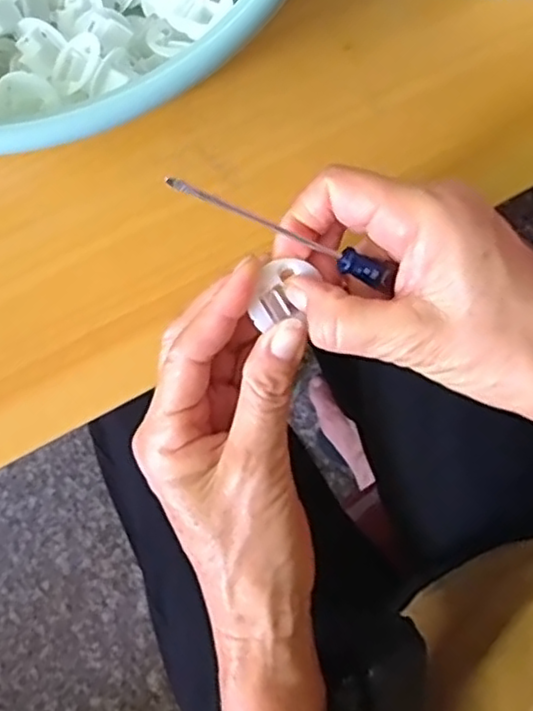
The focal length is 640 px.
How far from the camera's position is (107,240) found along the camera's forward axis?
0.326 meters

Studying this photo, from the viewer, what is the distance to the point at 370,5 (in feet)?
1.112

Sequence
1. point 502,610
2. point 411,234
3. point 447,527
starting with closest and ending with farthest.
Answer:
point 411,234, point 502,610, point 447,527

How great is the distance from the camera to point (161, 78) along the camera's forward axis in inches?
9.53

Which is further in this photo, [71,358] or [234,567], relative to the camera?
[71,358]

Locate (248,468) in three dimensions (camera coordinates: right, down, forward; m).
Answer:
(-0.009, 0.040, 0.260)

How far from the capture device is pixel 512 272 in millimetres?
230

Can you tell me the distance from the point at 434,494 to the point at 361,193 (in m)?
0.308

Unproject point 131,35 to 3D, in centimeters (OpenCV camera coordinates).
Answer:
(-6.5, -15.8, 28.8)

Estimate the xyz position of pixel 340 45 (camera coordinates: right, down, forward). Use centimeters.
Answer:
(4.1, -17.0, 33.6)

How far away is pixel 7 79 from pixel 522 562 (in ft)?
1.216

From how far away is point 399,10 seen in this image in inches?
13.46

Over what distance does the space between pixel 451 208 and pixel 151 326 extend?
159 mm

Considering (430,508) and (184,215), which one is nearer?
(184,215)

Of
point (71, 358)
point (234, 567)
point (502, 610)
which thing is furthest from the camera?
point (502, 610)

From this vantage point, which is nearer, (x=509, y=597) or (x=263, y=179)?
(x=263, y=179)

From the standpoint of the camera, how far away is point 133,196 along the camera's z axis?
328 mm

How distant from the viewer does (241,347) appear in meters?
0.294

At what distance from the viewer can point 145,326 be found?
12.79 inches

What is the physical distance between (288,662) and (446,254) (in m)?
0.165

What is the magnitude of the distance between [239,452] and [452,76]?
0.237m

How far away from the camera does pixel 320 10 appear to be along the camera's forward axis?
337 mm

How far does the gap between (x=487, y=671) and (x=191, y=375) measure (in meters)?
0.207
